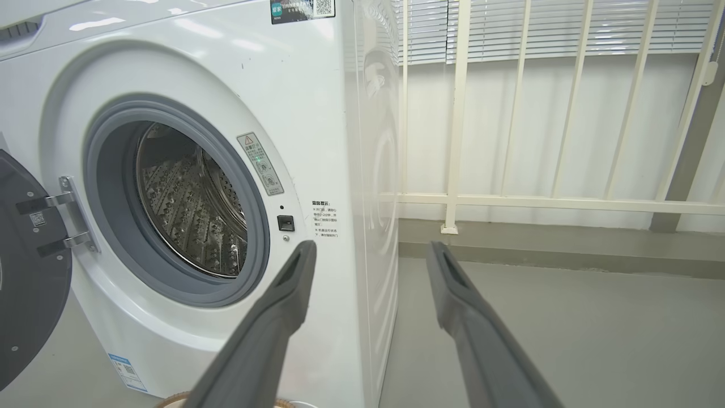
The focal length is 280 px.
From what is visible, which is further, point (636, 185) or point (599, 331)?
point (636, 185)

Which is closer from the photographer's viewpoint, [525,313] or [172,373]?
[172,373]

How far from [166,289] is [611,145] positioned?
1.457m

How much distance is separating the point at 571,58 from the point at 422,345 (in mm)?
1100

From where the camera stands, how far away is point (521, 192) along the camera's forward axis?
1.142 m

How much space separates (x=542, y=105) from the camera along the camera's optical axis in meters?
1.021

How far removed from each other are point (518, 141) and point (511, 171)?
124 mm

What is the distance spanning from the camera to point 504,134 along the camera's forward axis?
1.083m

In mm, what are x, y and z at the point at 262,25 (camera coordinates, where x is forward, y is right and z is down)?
(275, -94, -179)

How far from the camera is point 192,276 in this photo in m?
0.524

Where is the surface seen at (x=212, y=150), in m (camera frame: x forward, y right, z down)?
(0.350, -0.183, -0.067)

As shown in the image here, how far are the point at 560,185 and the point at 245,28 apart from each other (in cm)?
119.7

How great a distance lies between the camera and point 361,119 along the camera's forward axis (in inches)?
12.86

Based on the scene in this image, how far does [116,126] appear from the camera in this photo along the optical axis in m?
0.380

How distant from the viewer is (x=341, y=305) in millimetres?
366

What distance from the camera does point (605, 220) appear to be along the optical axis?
1.176 meters

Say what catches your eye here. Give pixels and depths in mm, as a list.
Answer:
- cream railing (566, 202): 1053 mm

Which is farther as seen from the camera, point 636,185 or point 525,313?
point 636,185
